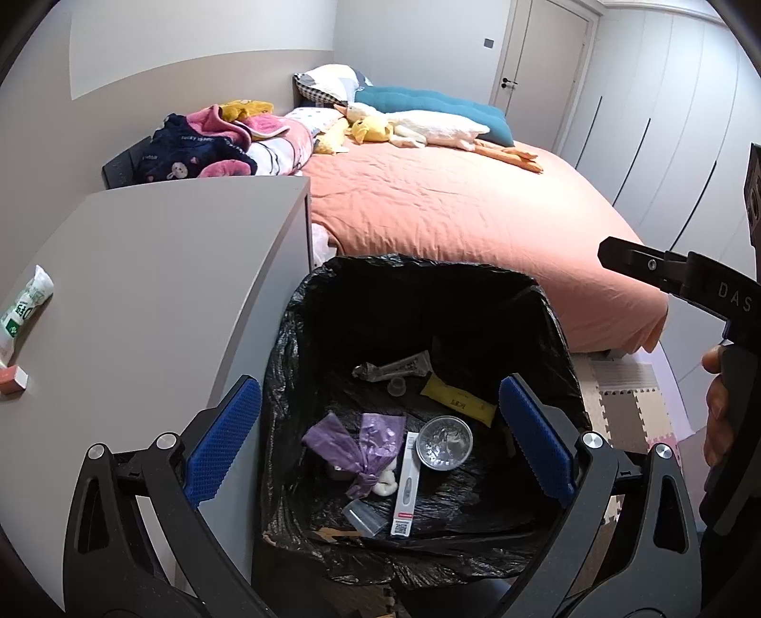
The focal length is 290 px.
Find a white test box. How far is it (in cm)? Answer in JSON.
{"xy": [407, 484], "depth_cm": 36.7}
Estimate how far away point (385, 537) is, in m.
0.32
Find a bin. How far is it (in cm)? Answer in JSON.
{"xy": [557, 335], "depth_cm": 33.1}
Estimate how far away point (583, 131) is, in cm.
204.6
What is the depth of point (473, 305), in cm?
43.9
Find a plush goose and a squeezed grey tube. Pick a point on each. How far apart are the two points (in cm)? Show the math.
Plush goose: at (428, 126), depth ≈ 131.8 cm
Squeezed grey tube: at (394, 367), depth ≈ 51.1 cm
Gap in the image plane ≈ 105.9 cm
Depth gap = 131.8 − 51.1 = 80.7 cm
Straight-line distance = √(gap in the image plane² + depth gap²) = √(105.9² + 80.7²) = 133.1 cm
